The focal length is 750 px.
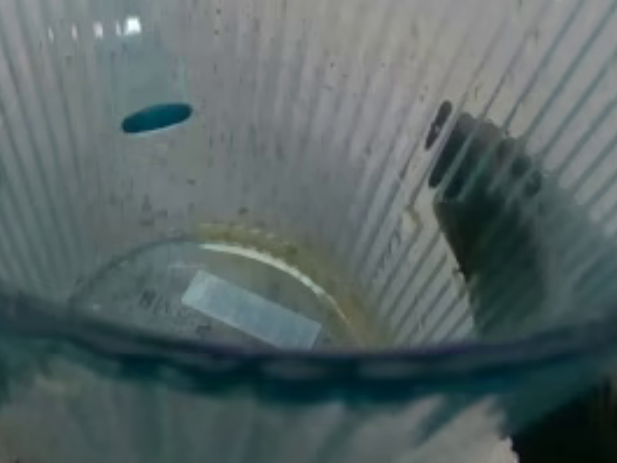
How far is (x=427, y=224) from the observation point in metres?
0.12

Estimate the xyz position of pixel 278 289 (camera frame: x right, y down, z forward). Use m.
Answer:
(-0.006, 0.011, 0.144)

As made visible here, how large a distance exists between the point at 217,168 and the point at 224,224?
0.01m

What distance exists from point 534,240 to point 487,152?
15 mm

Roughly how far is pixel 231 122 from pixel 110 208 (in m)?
0.03

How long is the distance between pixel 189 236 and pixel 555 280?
7.7cm

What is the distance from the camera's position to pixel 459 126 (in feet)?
0.36

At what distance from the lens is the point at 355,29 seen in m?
0.11

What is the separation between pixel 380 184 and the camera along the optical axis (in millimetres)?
125

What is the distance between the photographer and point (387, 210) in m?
0.12

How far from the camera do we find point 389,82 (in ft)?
0.38

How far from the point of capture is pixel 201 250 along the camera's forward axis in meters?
0.15

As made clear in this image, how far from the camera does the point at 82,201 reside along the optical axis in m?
0.13

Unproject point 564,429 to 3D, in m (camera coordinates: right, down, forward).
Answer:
(0.026, 0.020, 0.087)

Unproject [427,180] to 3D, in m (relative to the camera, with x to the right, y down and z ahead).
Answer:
(0.017, -0.008, 0.117)

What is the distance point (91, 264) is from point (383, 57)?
0.222ft

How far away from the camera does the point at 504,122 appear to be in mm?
104
